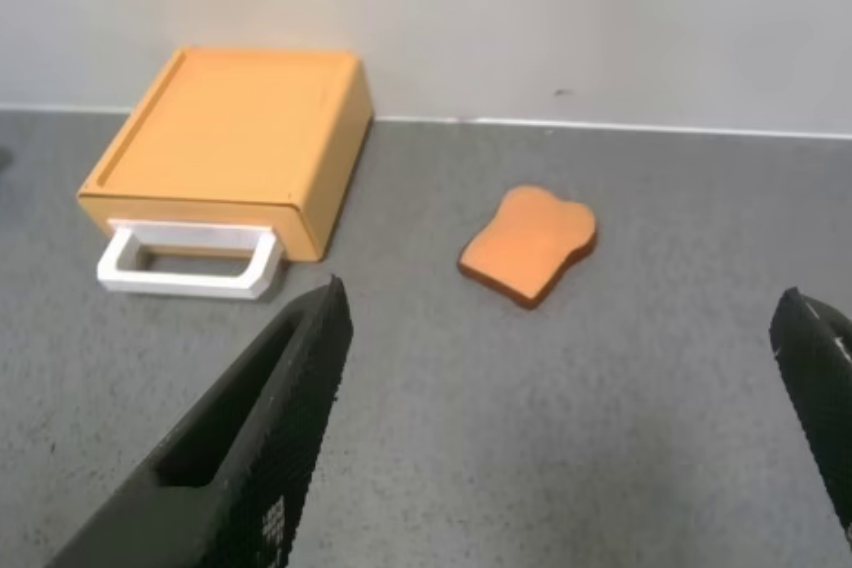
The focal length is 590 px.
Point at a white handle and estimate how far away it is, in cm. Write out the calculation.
Location: (180, 235)
Opposite edges: (103, 253), (277, 264)
Size in the image = √((277 − 103)² + (264 − 253)²) = 174 px
Physical size ≈ 15.2 cm
Depth = focal length × physical size / size in the image = 590 × 15.2 / 174 = 51.5 cm
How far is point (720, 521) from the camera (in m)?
0.410
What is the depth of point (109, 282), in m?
0.488
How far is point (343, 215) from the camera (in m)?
0.574
